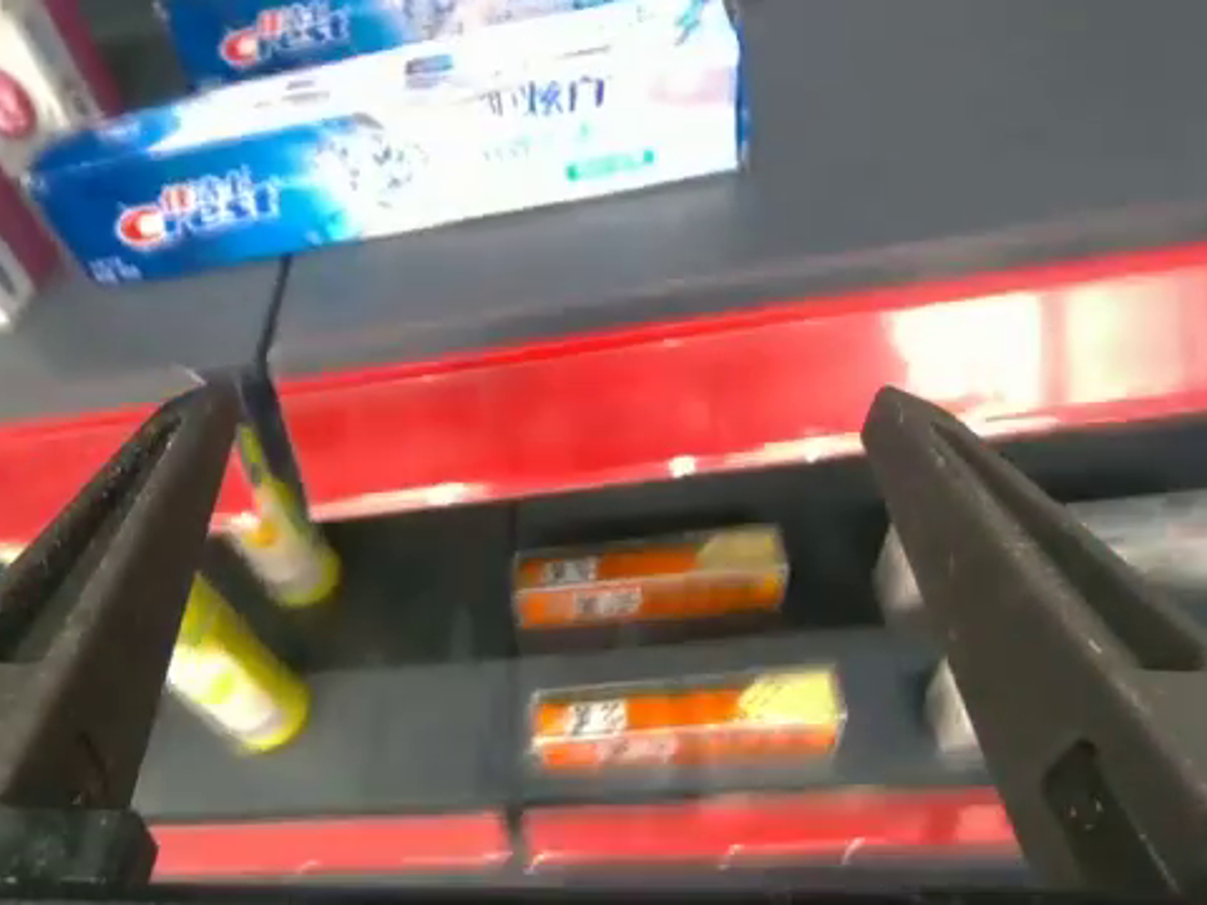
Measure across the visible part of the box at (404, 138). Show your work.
Real size ≈ 19.8 cm
Opposite edges: (43, 208), (737, 74)
Size in the image = √((737 - 43)² + (208 - 74)²) = 707 px
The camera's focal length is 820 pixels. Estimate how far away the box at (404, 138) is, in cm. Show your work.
Distance from the camera = focal length · real size / size in the image = 820 · 19.8 / 707 = 23.0 cm
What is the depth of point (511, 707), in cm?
57.1
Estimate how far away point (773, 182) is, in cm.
22.2
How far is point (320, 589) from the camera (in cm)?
65.8
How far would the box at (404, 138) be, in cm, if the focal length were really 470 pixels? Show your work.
Distance from the camera = focal length · real size / size in the image = 470 · 19.8 / 707 = 13.2 cm
